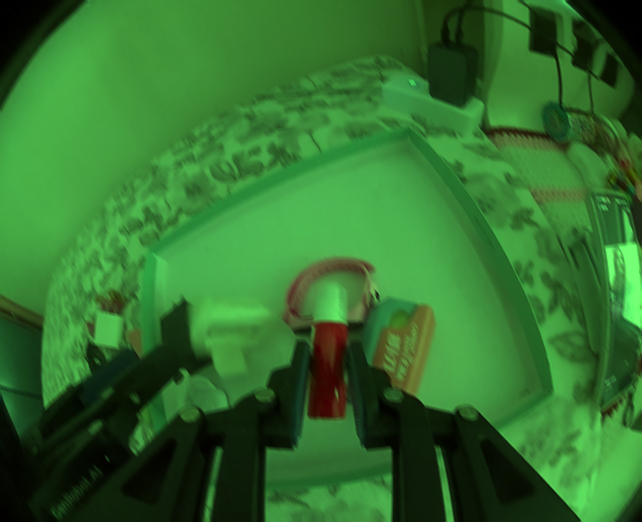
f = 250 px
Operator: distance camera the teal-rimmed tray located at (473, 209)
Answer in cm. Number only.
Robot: 13.9
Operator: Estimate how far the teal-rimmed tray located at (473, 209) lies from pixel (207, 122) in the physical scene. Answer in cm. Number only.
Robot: 44.0
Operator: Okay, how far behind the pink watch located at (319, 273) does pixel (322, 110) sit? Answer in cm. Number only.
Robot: 8.2
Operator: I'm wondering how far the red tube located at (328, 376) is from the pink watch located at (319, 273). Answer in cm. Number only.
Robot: 7.9
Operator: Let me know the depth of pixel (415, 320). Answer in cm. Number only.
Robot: 13.0
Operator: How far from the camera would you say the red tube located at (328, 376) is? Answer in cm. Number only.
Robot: 10.7
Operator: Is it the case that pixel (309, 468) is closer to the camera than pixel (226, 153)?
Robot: Yep
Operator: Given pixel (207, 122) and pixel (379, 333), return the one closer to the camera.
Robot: pixel (379, 333)
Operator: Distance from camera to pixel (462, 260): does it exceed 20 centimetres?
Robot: Nope
